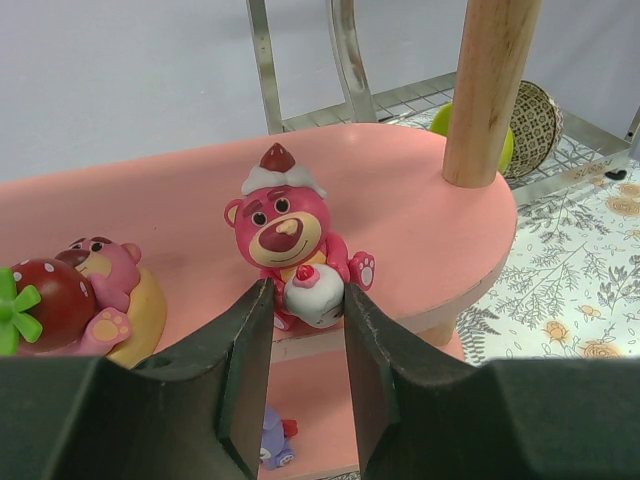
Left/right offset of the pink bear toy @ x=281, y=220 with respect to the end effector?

1.0 cm to the left

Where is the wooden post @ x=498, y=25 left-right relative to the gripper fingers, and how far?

8.0 cm to the right

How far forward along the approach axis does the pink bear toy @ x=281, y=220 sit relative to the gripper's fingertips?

around 1.4 cm

